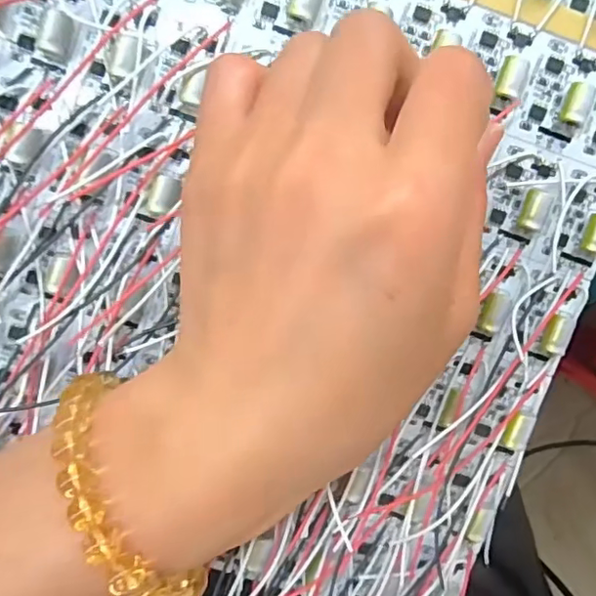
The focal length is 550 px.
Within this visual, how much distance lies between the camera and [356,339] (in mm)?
114

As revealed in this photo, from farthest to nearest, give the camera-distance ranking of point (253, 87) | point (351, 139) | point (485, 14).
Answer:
point (485, 14) > point (253, 87) > point (351, 139)

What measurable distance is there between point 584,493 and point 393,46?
42.06 inches

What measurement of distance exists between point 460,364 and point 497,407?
21 millimetres

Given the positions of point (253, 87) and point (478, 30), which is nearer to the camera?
point (253, 87)

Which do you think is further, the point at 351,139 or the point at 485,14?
the point at 485,14

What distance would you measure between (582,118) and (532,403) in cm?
9.5

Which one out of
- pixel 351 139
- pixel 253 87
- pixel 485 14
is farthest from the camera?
pixel 485 14

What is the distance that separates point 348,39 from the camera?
123 mm

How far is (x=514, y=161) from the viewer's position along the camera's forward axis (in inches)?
6.63

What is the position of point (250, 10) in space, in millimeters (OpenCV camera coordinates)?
(-14, -90, 168)

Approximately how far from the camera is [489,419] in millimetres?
187

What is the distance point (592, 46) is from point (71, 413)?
18.4 cm

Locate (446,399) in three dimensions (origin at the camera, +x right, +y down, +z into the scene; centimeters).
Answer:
(5.1, 3.4, 18.5)

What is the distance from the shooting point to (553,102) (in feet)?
0.54

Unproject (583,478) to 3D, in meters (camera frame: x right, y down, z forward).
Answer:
(0.524, 0.325, 0.969)

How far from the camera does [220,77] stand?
0.14 metres

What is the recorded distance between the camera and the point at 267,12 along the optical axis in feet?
0.55

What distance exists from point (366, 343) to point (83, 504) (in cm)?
7.3

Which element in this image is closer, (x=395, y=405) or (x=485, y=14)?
(x=395, y=405)

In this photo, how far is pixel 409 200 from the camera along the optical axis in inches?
4.05

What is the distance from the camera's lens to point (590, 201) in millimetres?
168
